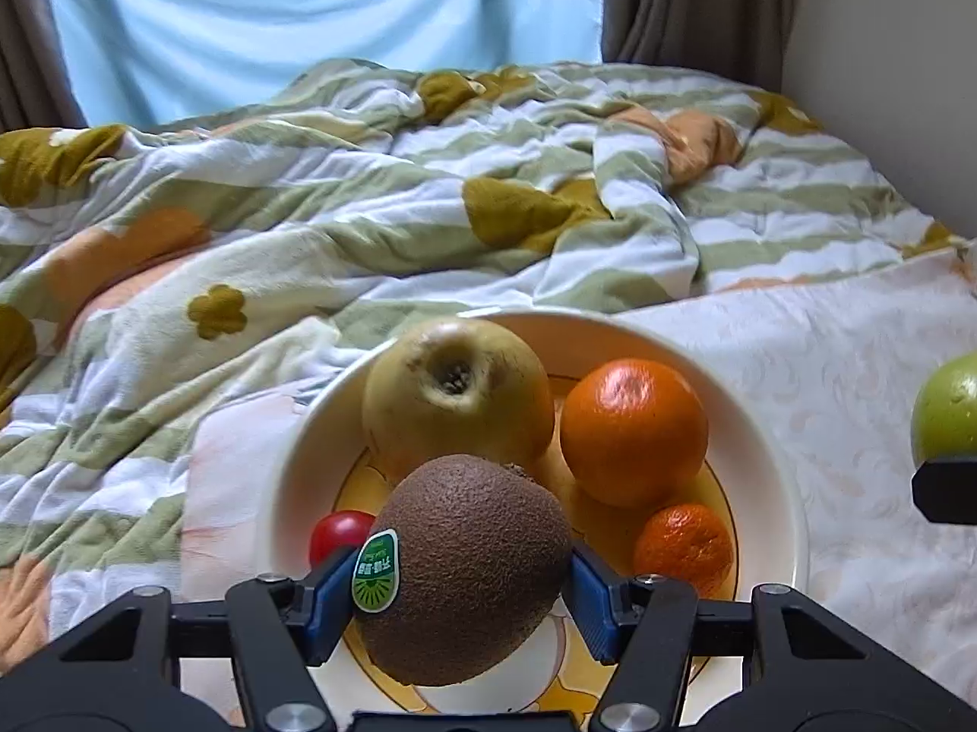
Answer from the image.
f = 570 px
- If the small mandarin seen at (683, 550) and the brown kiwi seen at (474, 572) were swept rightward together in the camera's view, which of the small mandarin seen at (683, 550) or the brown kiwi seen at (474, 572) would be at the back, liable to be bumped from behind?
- the brown kiwi
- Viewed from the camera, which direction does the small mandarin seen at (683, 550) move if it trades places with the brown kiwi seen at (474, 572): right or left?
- left
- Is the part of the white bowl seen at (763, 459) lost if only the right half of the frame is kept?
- no
